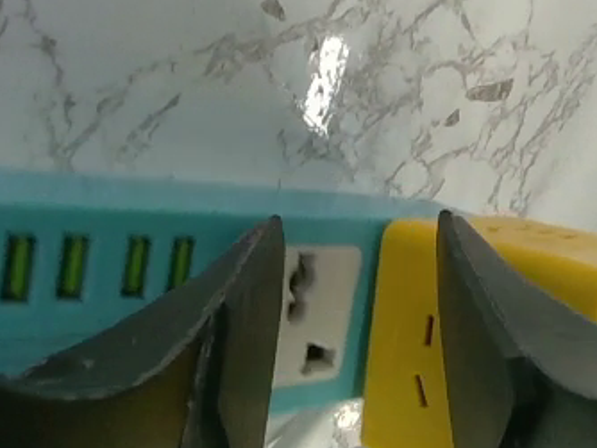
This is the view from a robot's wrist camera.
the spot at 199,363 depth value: 0.078 meters
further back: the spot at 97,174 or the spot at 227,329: the spot at 97,174
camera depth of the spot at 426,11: 0.235 meters
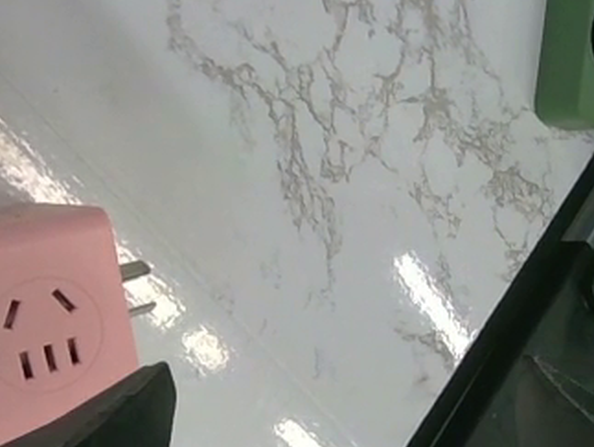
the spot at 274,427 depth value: 0.313 meters
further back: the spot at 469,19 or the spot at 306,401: the spot at 469,19
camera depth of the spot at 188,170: 0.284 meters
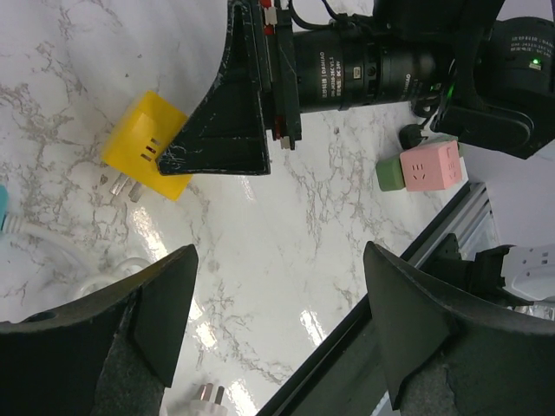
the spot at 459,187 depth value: 0.693 meters
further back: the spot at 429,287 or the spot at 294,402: the spot at 294,402
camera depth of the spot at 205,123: 0.213 meters
